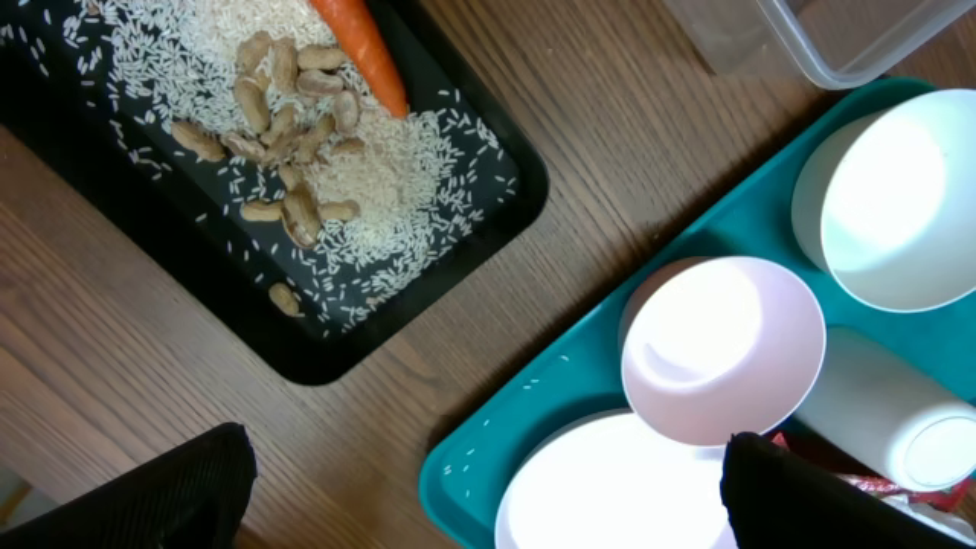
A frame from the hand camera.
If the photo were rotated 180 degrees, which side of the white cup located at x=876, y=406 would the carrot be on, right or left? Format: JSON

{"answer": "right"}

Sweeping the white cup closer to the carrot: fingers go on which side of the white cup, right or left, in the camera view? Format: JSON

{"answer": "right"}

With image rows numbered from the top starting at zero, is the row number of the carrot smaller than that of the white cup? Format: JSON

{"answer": "yes"}

